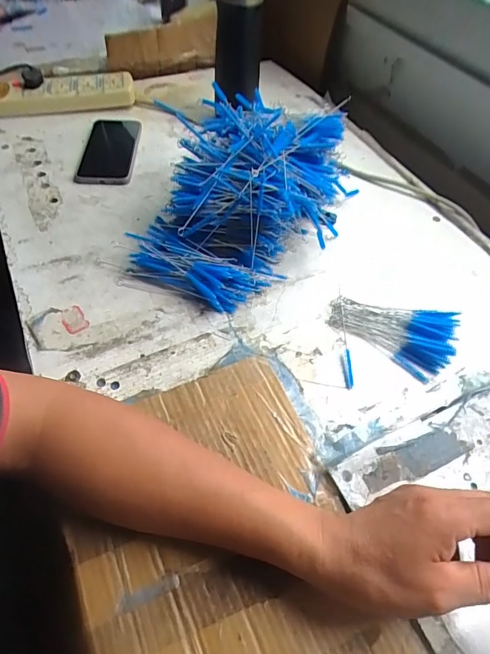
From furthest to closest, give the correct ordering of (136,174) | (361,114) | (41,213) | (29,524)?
1. (361,114)
2. (136,174)
3. (41,213)
4. (29,524)

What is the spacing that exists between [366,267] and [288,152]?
17.5 cm

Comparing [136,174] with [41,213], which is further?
[136,174]

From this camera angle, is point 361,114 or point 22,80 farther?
point 361,114

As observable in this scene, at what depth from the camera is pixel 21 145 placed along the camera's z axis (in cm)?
65.8

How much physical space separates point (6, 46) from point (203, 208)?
71.6cm

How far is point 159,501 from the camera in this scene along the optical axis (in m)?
0.30

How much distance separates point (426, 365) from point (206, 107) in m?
0.42

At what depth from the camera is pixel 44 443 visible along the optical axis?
29.9 centimetres

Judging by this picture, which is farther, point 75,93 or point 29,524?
point 75,93

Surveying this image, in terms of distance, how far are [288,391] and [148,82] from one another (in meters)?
0.72

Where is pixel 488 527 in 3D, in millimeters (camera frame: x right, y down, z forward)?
(153, 126, 259)

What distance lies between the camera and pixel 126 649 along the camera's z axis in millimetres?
286

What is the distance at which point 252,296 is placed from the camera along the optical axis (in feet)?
1.57

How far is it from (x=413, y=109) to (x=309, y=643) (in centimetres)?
94.6

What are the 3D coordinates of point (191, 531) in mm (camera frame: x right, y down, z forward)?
(-39, 151, 302)

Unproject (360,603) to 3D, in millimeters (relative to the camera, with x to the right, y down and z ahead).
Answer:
(75, 178, 265)

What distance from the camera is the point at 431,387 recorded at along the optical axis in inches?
16.89

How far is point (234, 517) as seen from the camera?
0.946 ft

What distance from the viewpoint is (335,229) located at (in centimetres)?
56.8

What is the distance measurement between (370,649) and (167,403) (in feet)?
0.81

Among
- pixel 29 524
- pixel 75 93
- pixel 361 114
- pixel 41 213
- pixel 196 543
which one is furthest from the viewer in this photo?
pixel 361 114

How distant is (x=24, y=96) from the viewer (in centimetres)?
70.9
